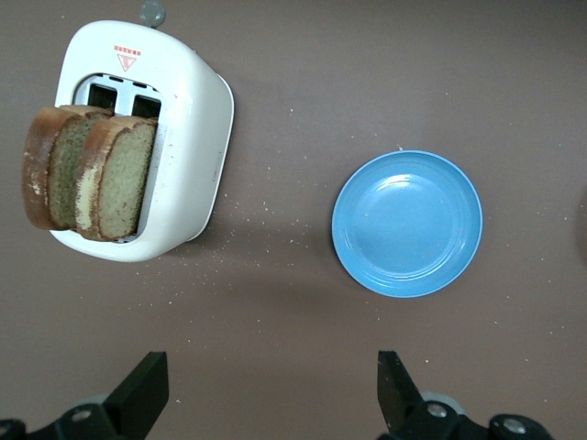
From the wrist camera's view, toward which side should the bread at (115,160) be moved to get in line with the gripper? Answer: right
Is the direct distance between the blue plate at (408,215) and the gripper's fingertips at most 0.25 m? Reply YES or NO. Answer: NO
Answer farther or closer: relative to the camera, which way must the bread move to reach the blue plate at (408,215)? Answer: farther
